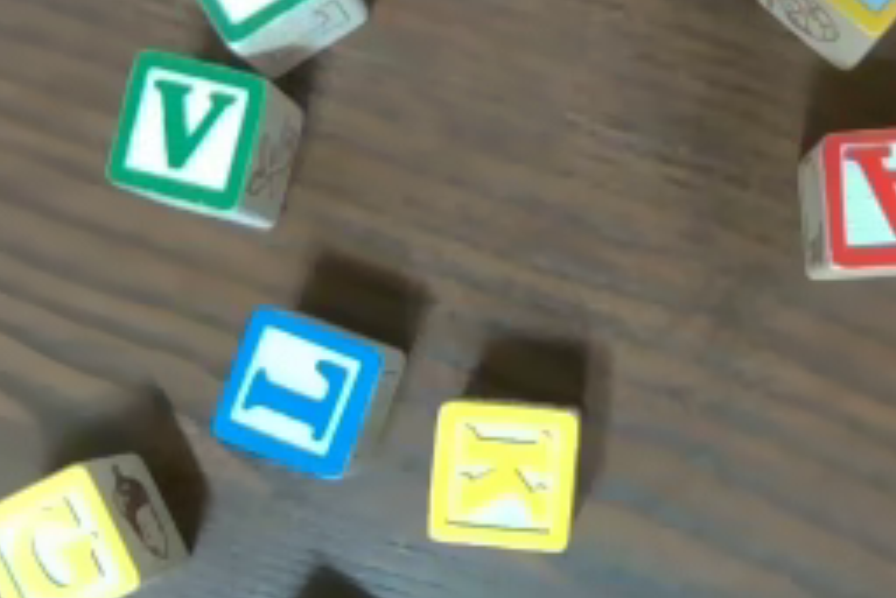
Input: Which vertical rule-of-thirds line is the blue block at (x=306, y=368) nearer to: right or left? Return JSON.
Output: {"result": "left"}
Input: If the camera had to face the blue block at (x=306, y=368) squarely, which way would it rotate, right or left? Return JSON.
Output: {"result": "left"}
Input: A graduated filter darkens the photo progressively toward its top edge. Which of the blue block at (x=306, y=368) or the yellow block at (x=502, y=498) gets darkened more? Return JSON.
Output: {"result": "the blue block"}
